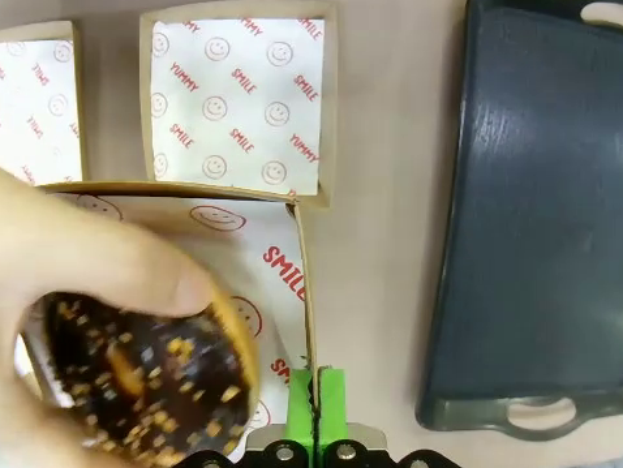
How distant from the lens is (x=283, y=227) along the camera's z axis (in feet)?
0.465

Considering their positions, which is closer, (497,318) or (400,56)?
(400,56)

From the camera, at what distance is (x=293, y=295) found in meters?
0.147

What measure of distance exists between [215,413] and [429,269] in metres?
0.271

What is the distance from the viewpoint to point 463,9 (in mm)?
310

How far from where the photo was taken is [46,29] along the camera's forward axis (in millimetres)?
307

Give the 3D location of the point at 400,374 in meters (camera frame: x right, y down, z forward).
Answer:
(0.083, 0.129, 0.419)

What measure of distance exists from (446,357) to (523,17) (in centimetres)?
29.4

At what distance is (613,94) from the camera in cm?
32.3

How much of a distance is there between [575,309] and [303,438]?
0.369 meters

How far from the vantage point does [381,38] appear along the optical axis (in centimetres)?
31.9

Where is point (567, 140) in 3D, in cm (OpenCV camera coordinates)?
(20.4, -7.8, 33.7)

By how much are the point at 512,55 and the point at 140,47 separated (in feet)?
0.903

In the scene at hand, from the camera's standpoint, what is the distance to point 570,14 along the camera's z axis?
29.8 cm

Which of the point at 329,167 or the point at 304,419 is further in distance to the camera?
the point at 329,167

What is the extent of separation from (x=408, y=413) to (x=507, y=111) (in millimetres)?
294

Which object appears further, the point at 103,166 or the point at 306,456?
the point at 103,166

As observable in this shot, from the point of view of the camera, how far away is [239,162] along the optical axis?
349 millimetres

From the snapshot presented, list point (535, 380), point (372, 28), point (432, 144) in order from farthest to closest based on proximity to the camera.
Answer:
point (535, 380) > point (432, 144) > point (372, 28)

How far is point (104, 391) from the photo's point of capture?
0.499 feet

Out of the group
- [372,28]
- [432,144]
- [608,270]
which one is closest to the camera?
[372,28]

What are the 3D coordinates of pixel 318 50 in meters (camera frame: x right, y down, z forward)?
(0.005, -0.131, 0.320)

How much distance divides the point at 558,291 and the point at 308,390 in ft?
1.099
